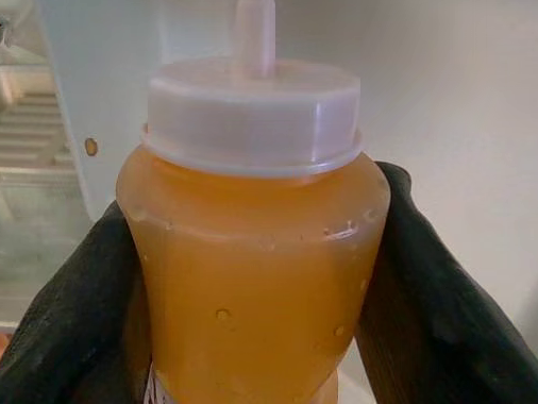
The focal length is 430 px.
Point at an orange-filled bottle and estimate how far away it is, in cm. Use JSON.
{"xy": [253, 199], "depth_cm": 6.0}
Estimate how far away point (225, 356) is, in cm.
6.8
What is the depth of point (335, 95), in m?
0.058
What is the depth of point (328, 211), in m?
0.061
